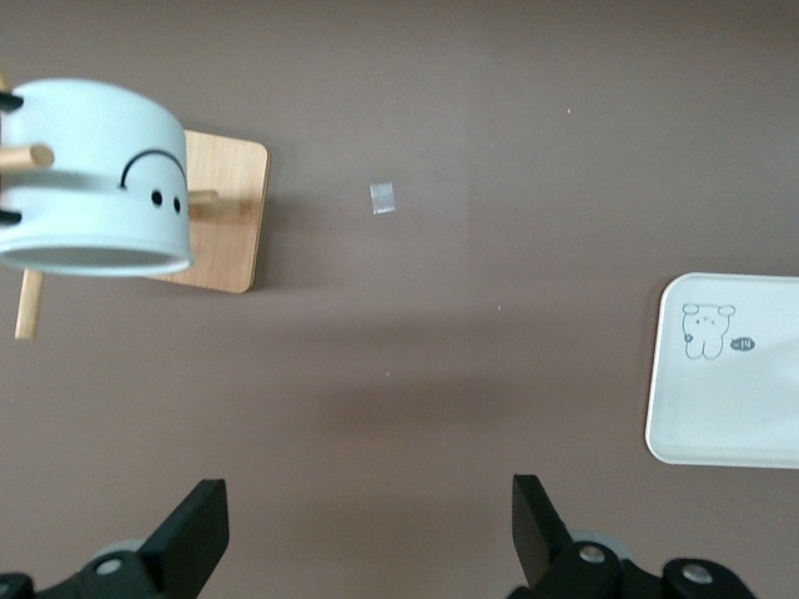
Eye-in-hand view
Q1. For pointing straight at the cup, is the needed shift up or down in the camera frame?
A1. up

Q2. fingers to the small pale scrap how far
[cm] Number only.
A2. 39.9

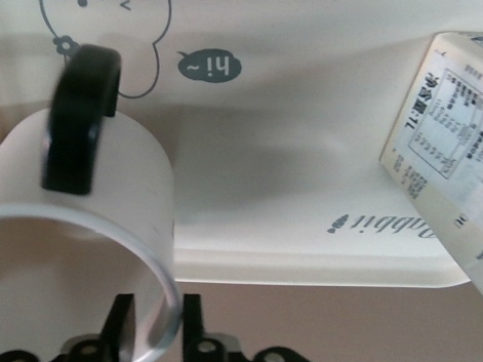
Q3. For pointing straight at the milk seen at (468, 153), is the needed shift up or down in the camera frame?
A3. up

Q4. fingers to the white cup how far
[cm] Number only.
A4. 6.1

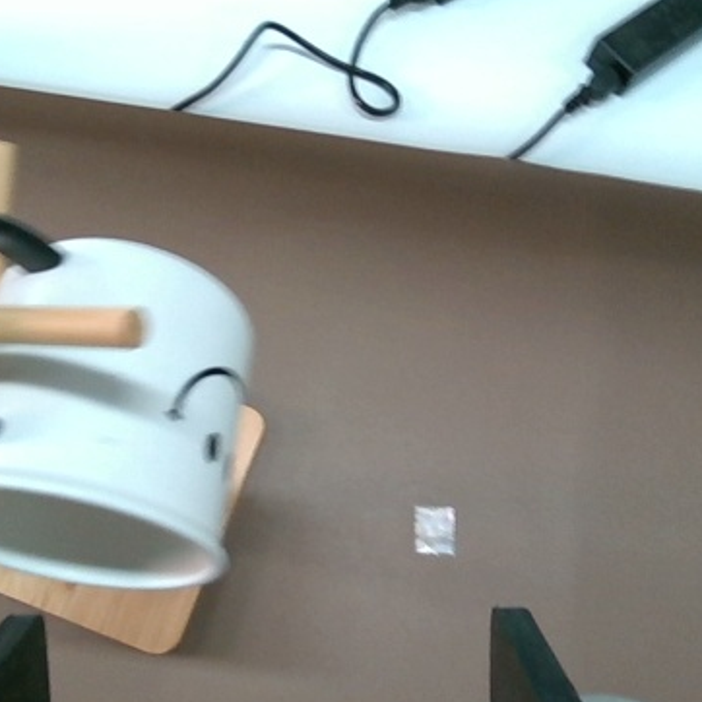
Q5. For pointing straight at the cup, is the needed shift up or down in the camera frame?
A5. up

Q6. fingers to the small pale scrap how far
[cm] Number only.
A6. 33.1

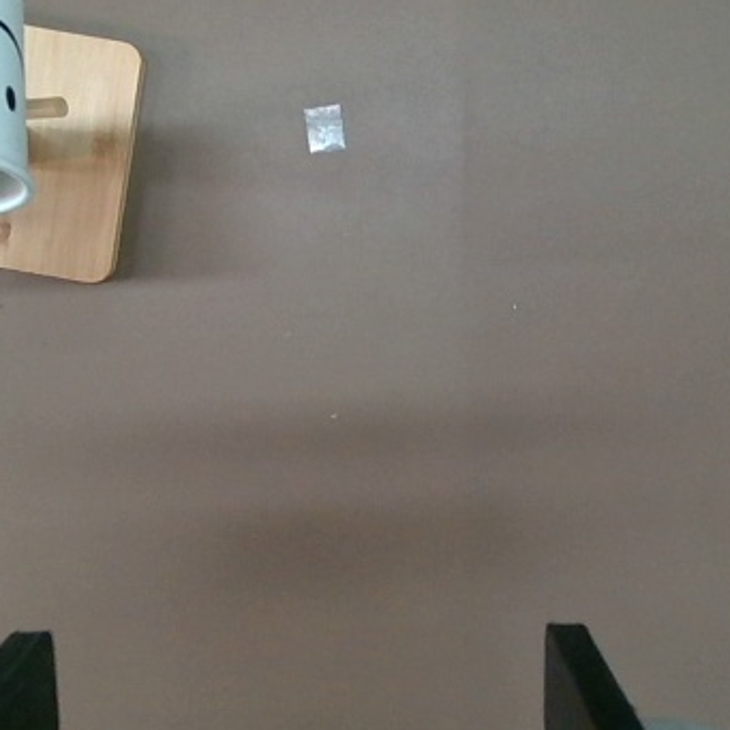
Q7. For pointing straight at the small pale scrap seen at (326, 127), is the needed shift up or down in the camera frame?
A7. up

